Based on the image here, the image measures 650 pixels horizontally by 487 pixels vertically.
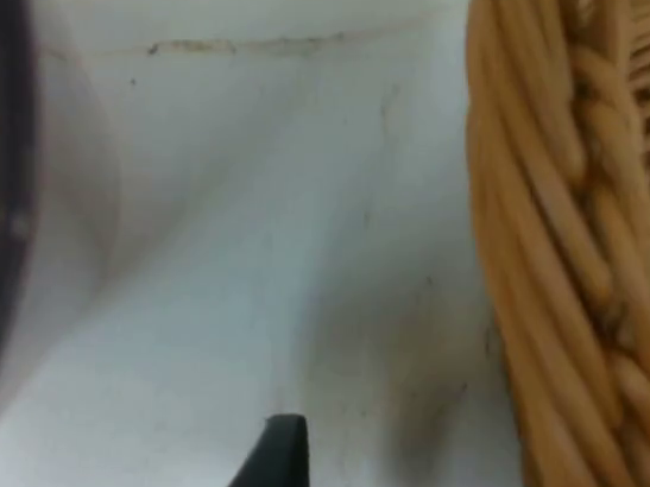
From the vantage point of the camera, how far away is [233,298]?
13.4cm

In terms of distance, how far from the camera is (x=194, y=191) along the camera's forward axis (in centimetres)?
13.2

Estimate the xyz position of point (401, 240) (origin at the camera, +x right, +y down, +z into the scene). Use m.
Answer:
(0.015, -0.001, 0.140)

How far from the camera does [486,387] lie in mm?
143

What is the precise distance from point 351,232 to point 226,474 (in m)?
0.050

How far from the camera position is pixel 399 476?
0.459 ft

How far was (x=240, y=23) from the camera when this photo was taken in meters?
0.134

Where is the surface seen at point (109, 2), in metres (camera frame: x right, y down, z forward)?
(-0.037, -0.042, 0.129)

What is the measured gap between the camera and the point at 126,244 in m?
0.130

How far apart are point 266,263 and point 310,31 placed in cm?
4.4

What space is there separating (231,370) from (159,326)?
15 mm

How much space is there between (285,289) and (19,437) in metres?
0.053

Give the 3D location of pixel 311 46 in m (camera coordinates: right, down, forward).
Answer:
(-0.002, -0.036, 0.137)

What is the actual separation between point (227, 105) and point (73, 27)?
2.9 centimetres

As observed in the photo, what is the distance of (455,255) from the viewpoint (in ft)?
0.466

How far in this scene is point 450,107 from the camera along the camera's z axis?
0.142 meters

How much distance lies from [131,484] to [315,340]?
0.042 meters

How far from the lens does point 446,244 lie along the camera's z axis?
0.464ft
